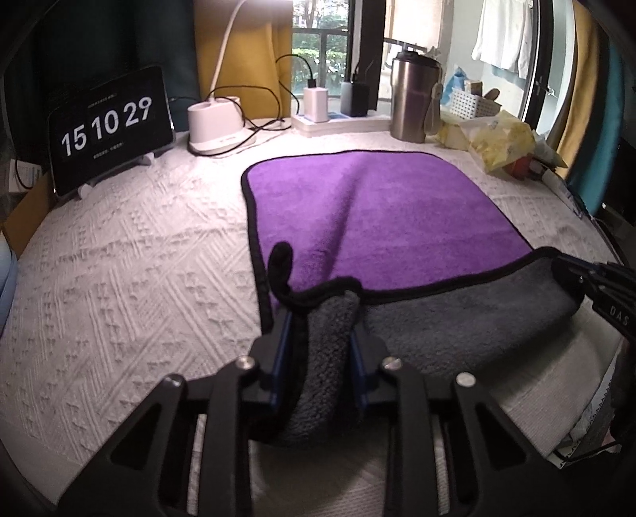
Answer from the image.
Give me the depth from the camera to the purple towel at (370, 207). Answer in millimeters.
Roughly 221 mm from the viewpoint.
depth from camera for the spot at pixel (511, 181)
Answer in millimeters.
305 mm from the camera.
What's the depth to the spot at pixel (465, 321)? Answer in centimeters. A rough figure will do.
It's about 12 cm away.
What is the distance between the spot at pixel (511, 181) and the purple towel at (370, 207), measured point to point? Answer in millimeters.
I get 310 mm.
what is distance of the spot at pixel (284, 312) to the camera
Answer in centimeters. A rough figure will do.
I'd estimate 11 cm.
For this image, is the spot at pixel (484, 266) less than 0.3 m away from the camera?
Yes
